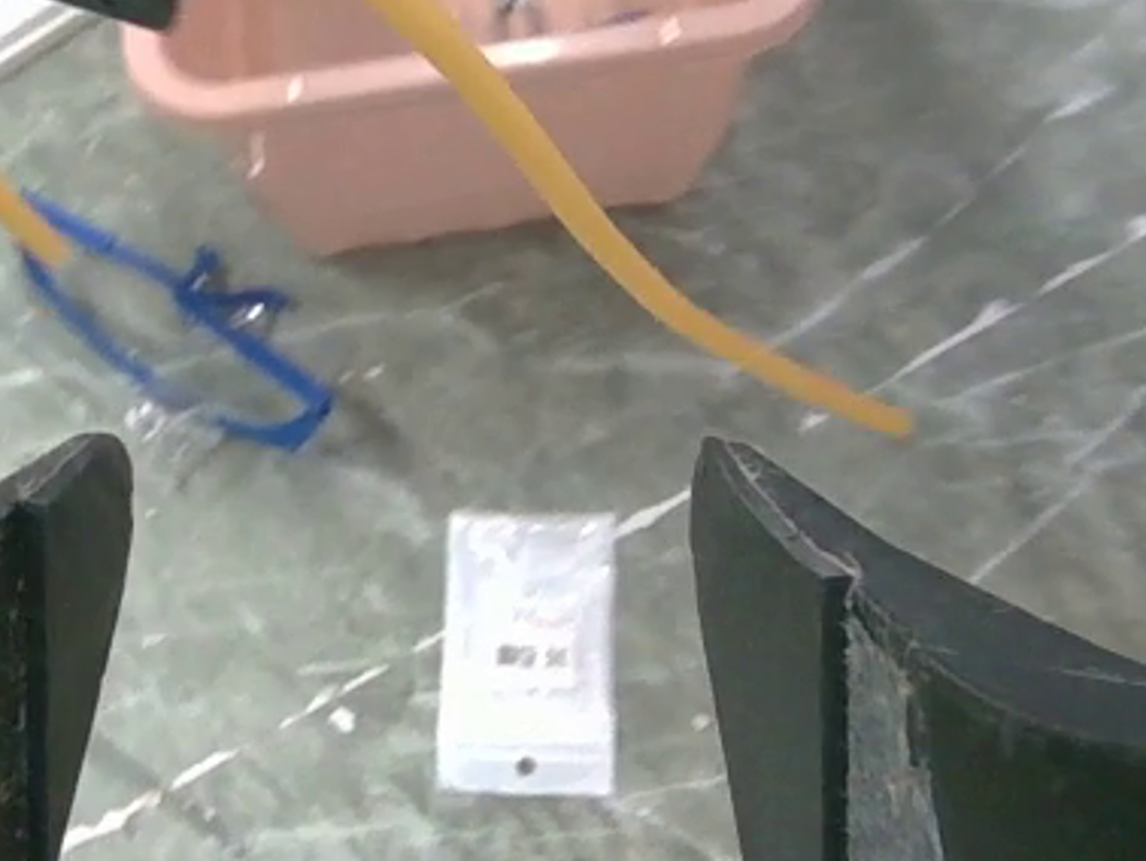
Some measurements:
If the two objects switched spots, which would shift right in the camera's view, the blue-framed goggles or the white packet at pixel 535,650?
the blue-framed goggles
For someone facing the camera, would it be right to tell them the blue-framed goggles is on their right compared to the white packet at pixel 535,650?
yes
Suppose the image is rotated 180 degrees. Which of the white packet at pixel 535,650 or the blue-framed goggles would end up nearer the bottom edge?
the blue-framed goggles
